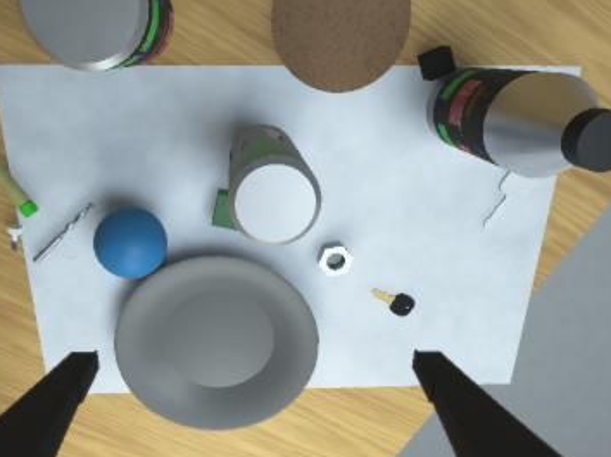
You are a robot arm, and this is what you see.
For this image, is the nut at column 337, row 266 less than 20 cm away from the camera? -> No
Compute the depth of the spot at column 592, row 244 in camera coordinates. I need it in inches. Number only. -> 58.9
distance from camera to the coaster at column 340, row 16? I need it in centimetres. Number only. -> 37.2
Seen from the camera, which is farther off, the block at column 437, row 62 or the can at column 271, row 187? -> block
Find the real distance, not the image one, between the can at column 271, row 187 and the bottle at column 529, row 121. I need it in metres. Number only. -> 0.144
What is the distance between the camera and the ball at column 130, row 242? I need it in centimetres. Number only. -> 35.4
